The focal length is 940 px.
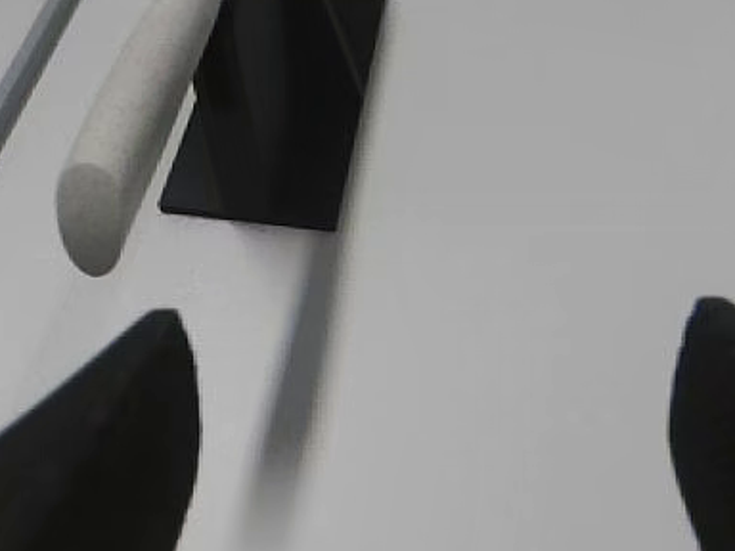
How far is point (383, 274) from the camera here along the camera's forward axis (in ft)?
1.332

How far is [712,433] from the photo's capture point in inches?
4.22

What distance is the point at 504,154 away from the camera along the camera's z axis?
1.435 ft

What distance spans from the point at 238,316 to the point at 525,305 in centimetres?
12.0

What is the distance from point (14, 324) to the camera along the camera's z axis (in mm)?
398

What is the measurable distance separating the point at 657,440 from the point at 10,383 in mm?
251

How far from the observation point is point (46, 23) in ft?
1.555

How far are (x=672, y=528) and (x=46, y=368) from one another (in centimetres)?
24.6

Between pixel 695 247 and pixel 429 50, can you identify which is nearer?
pixel 695 247

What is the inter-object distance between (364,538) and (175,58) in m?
0.183

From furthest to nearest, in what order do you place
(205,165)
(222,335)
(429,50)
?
(429,50) > (205,165) > (222,335)

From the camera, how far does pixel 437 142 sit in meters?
0.442

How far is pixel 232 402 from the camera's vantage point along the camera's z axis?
0.378 meters

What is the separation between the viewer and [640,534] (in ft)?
1.144

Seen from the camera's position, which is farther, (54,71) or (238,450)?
(54,71)

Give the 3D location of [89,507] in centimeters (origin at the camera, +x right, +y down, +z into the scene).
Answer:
(-2.5, 2.1, 9.1)

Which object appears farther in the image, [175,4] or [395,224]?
[395,224]

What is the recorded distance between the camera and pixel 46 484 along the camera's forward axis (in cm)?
8.3

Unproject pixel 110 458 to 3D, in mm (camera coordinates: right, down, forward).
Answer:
(-24, 17, 95)

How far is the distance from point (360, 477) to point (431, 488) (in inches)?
1.05

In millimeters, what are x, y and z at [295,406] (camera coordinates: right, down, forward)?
(-27, 51, 377)

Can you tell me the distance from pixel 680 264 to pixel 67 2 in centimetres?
33.0

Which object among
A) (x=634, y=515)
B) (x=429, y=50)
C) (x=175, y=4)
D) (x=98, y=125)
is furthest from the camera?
(x=429, y=50)
